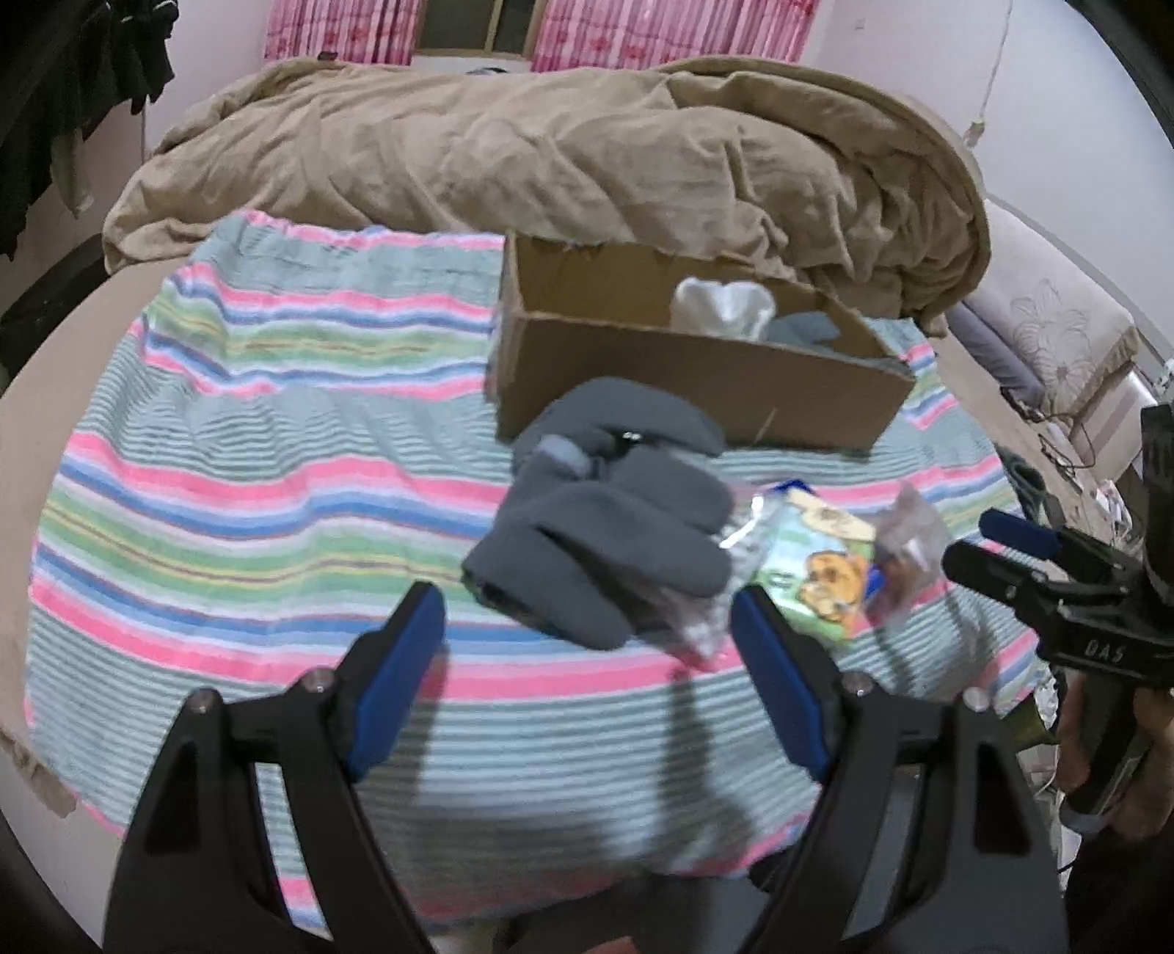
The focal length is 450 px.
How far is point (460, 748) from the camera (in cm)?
11.8
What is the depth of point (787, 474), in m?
0.240
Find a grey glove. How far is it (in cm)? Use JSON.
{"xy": [601, 508], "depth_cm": 14.8}
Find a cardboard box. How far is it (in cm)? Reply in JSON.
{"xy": [577, 343], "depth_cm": 18.0}
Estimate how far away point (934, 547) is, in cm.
19.0
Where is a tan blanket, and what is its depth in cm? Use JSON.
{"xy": [805, 173], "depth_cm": 37.0}
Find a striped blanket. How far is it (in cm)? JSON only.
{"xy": [283, 448], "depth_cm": 18.0}
